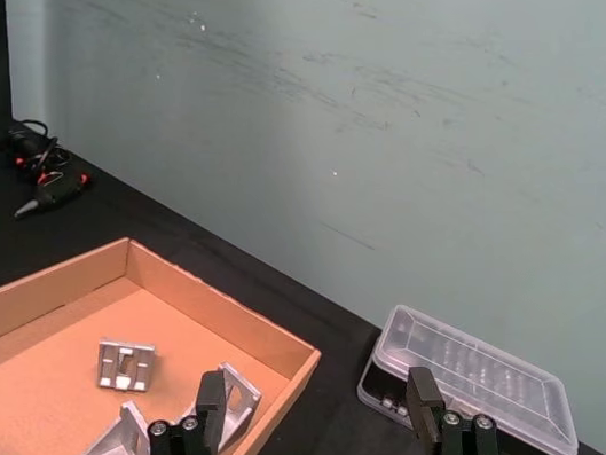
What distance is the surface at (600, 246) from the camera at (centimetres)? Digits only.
58.3

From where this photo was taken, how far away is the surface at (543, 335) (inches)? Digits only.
25.4

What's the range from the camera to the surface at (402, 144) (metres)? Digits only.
0.666

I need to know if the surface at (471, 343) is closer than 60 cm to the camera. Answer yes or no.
yes

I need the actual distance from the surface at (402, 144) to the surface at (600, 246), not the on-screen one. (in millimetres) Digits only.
285

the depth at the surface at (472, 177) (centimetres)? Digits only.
63.3

